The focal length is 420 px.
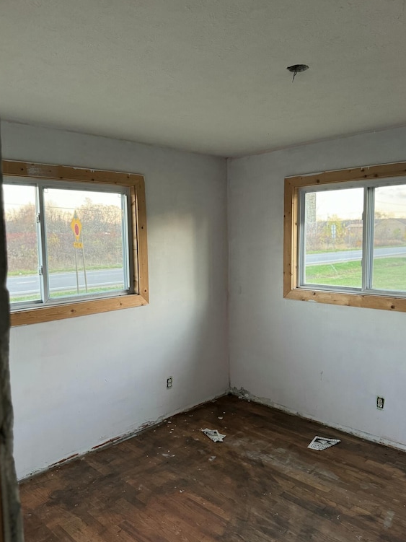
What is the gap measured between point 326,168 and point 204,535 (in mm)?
2969

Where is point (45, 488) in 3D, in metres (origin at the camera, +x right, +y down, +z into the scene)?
(-1.11, 1.53, 2.92)

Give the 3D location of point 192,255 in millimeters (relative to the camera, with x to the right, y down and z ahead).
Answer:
(-102, -161, 4232)

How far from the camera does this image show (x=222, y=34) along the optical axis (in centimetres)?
169

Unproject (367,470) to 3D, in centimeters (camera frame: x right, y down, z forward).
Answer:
(122, 148, 309)

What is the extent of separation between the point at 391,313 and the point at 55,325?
2670 millimetres

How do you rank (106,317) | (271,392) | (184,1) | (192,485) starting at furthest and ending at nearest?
(271,392) > (106,317) > (192,485) > (184,1)

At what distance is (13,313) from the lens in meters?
2.97

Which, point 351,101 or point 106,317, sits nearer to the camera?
point 351,101

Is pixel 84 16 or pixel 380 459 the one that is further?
pixel 380 459

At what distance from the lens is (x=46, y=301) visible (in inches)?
125

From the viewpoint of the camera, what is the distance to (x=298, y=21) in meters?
1.60

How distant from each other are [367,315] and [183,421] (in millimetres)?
1955

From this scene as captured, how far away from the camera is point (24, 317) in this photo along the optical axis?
301 centimetres

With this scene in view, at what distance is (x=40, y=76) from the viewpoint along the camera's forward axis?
2118 mm

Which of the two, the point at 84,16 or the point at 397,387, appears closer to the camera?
the point at 84,16

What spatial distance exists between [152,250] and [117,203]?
528 mm

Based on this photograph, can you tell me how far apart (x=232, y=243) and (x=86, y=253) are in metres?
1.70

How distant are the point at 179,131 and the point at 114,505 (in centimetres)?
273

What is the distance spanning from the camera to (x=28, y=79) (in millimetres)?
2155

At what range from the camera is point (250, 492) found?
285 cm

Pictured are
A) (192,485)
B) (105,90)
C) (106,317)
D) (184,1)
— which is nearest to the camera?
(184,1)

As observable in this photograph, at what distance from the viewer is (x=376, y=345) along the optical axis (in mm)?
3483
